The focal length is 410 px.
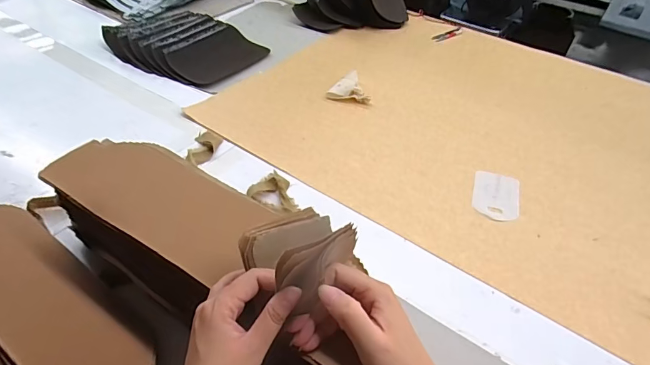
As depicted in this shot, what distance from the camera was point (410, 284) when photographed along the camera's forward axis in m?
0.544

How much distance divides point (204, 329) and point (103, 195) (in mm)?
234

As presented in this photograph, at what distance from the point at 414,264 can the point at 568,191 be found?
0.323 metres

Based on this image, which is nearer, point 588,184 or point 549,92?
point 588,184

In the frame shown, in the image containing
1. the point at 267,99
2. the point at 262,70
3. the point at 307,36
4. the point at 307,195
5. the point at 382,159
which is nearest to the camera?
the point at 307,195

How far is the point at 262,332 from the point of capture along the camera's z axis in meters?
0.324

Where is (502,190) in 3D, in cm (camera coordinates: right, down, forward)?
(29.7, 1.3, 68.4)

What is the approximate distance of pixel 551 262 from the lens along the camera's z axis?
58.2 centimetres

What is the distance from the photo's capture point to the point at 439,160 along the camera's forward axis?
2.417ft

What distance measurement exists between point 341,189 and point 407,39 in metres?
0.585

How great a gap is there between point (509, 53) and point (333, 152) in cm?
57.9

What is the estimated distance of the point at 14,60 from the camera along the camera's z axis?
37.97 inches

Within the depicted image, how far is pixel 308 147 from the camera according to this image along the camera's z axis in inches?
29.53

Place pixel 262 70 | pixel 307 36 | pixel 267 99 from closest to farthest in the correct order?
pixel 267 99 < pixel 262 70 < pixel 307 36

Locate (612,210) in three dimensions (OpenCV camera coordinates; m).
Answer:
(0.462, 0.046, 0.660)

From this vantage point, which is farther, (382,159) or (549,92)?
(549,92)

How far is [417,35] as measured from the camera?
1093 millimetres

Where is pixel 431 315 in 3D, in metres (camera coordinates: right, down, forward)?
(0.135, 0.168, 0.518)

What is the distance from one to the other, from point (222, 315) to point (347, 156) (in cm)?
46.1

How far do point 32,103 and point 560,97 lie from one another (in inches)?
43.44

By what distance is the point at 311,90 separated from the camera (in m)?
0.885

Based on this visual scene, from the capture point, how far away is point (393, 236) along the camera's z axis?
1.981 ft

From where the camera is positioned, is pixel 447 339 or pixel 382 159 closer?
pixel 447 339
